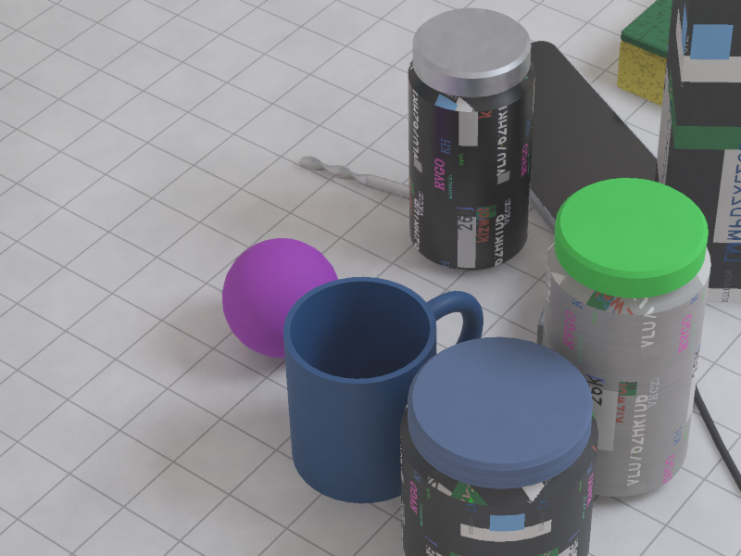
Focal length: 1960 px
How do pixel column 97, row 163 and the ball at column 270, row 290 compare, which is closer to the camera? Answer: The ball at column 270, row 290.
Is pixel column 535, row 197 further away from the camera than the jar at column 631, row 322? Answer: Yep.
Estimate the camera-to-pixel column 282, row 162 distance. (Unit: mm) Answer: Roughly 1089 mm.
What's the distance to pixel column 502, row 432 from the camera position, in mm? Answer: Roughly 807 mm.
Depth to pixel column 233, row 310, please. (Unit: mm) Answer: Roughly 947 mm.
